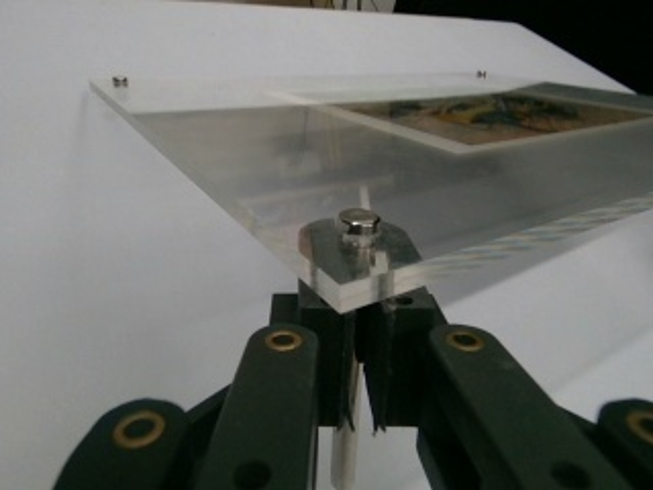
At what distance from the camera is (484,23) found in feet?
1.893

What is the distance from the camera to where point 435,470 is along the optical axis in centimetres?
7.0

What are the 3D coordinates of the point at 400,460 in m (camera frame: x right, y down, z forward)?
(0.023, 0.068, 0.141)

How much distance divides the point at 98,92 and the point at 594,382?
0.918 ft

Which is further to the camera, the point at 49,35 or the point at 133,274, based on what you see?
the point at 49,35

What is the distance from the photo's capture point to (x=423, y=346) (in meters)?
0.075

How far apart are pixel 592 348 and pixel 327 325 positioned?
0.173 metres

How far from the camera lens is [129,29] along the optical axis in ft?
1.020

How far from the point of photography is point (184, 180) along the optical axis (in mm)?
213

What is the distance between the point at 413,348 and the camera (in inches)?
3.07

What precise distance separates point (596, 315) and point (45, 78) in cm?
32.0

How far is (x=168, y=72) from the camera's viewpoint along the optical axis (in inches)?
11.07

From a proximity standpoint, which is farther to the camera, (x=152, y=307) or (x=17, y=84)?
(x=17, y=84)

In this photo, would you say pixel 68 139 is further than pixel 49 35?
No

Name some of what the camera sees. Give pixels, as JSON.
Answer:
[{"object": "small metal stud", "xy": [360, 223]}]

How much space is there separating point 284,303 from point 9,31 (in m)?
0.301

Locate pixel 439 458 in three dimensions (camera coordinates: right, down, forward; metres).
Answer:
(0.017, 0.033, 0.069)

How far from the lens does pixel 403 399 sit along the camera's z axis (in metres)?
0.078
